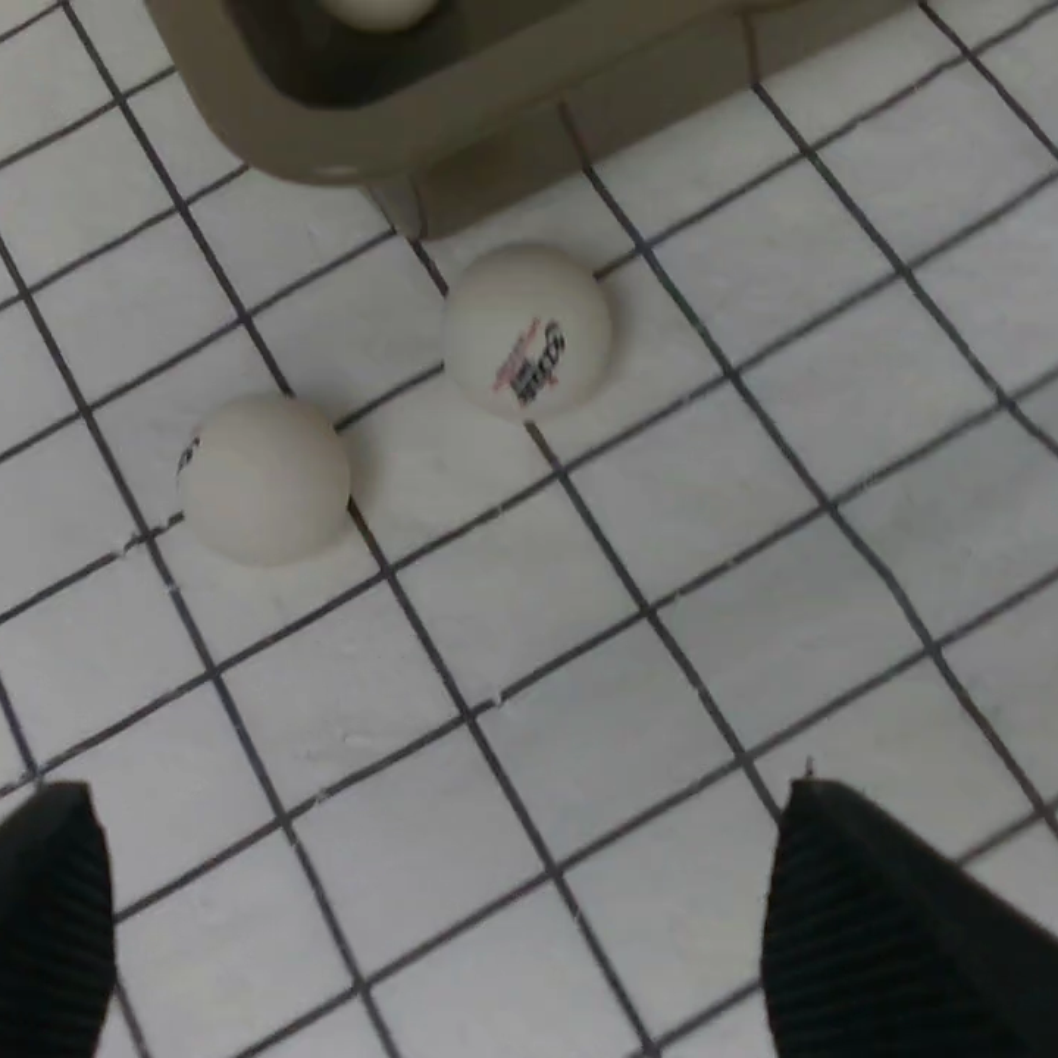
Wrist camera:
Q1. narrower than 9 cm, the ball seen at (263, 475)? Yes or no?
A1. Yes

